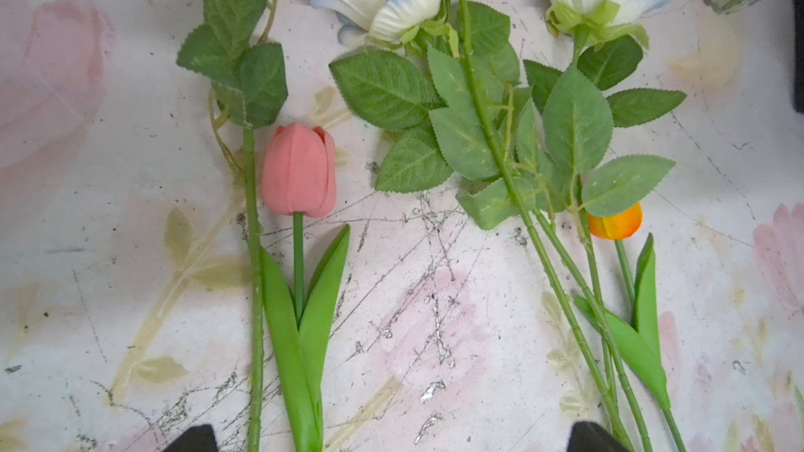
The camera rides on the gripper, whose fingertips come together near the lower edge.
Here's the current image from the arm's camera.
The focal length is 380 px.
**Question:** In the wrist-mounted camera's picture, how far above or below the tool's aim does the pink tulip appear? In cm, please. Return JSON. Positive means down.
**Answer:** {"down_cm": -3.3}

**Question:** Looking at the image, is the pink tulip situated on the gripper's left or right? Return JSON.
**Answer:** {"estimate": "left"}

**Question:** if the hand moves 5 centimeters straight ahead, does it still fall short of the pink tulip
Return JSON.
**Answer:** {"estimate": true}

